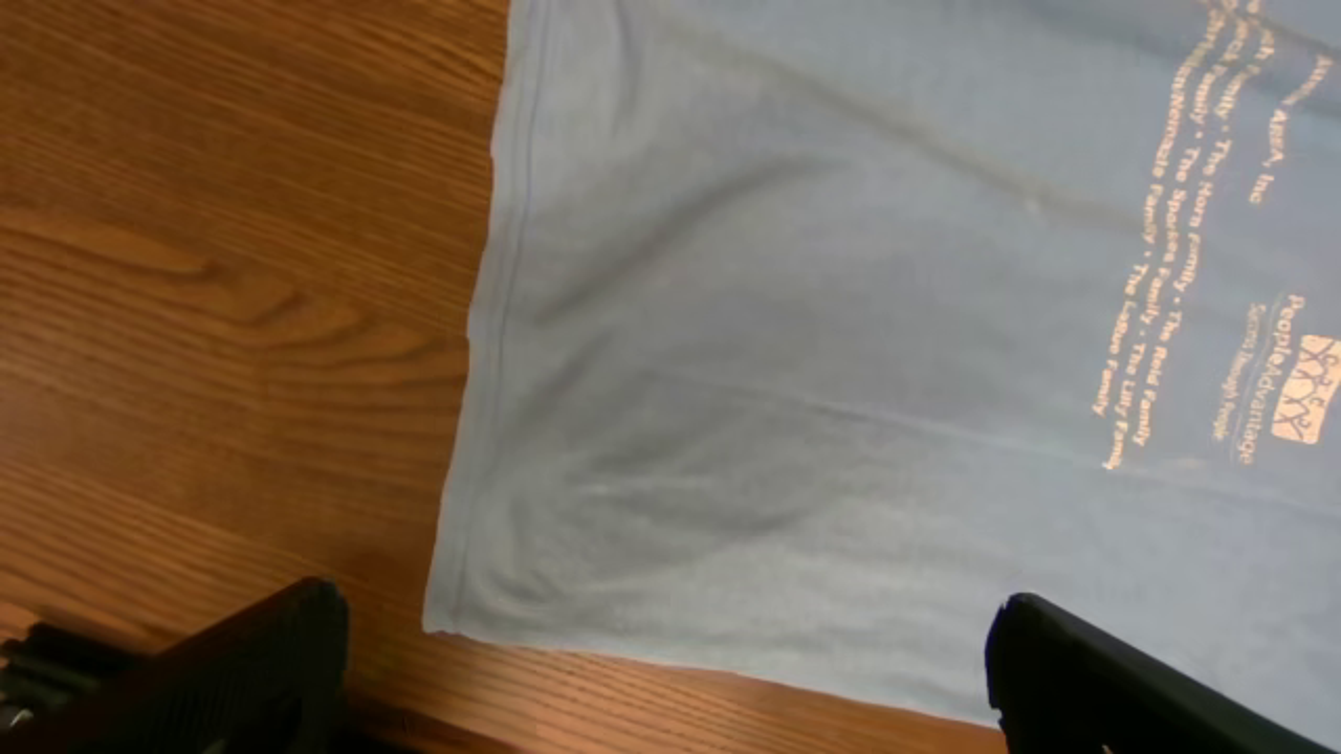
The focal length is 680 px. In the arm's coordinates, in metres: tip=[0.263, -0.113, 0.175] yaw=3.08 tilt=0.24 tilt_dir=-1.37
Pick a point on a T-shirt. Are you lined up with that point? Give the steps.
T-shirt: at (906, 313)
Spot straight below the gripper: (701, 363)
Offset right in the picture ≈ 0.079 m
Offset up in the picture ≈ 0.022 m
Picture right, in the arm's axes = (cos(yaw), sin(yaw)) = (cos(3.08), sin(3.08)) = (-0.998, 0.062)
Picture up, in the arm's axes = (-sin(yaw), cos(yaw)) = (-0.062, -0.998)
Move = offset right × picture right + offset up × picture up = 0.079 × (-0.998, 0.062) + 0.022 × (-0.062, -0.998) = (-0.080, -0.017) m
Target = tip + move = (0.263, -0.113) + (-0.080, -0.017) = (0.183, -0.130) m
Distance to move = √((-0.080)² + (-0.017)²) = 0.082 m
Lined up (within 0.02 m)? 0.082 ≥ 0.02, so no
